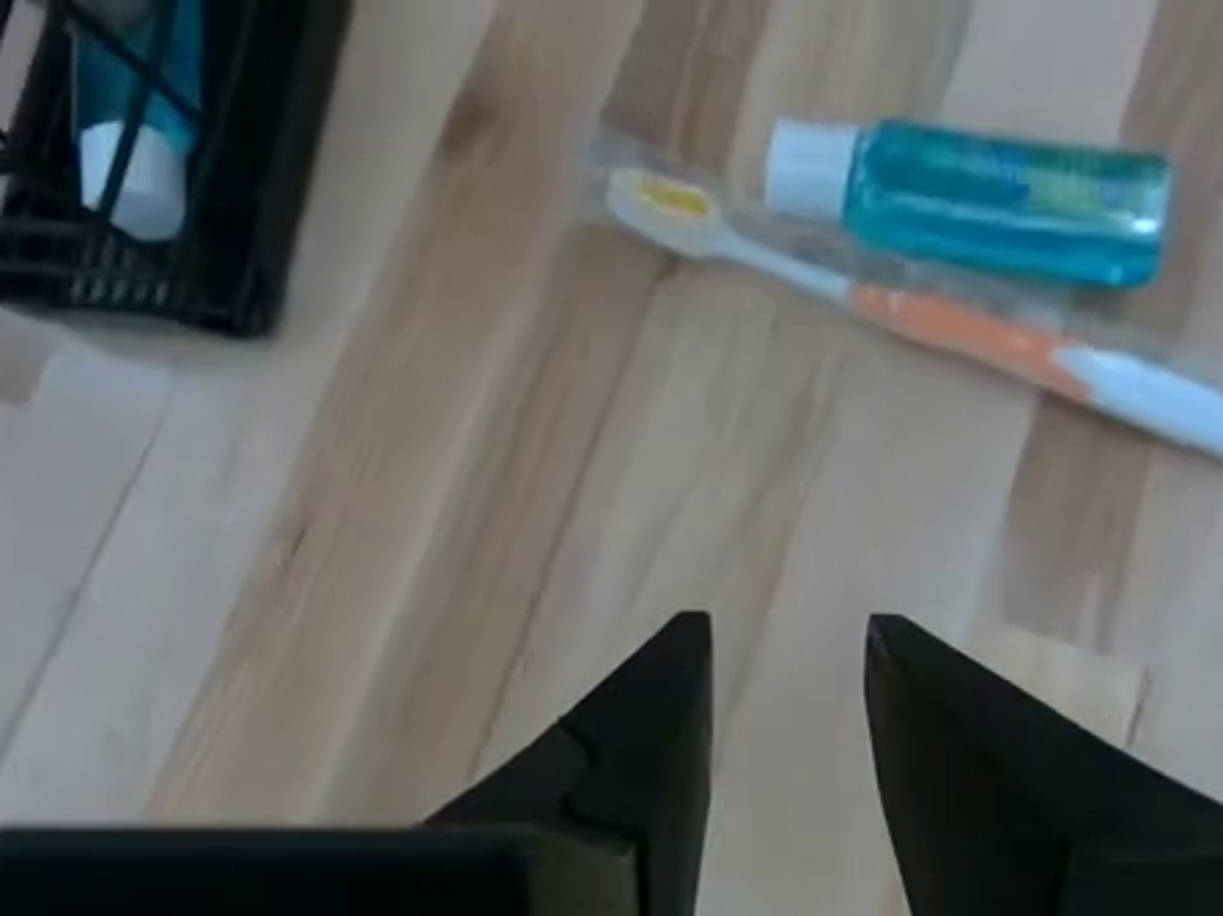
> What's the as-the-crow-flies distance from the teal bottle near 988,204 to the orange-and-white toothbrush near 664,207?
8.1 centimetres.
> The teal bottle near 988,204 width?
2.9 centimetres.
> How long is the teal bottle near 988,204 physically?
9.0 centimetres.
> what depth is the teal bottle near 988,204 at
20.0 centimetres.
